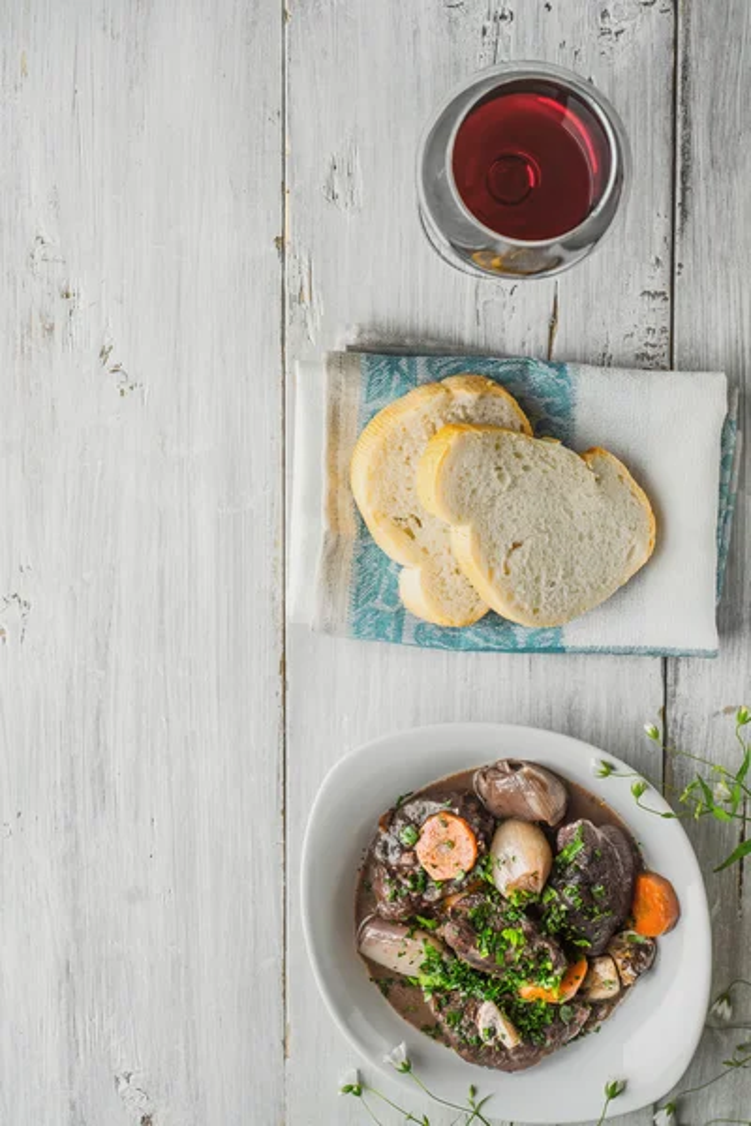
Along the viewing direction, how far away is the crusty bread slice located at (402, 502)?

79.3 cm

Along the viewing direction, how far away is the braised meat chunk located at (590, 884)?

80.3 cm

Along the viewing direction, how far away is the white ceramic plate located at (573, 1068)?

82.8 cm

Along the viewing direction, how far away is the white linen napkin located at (556, 406)?

81.8 cm

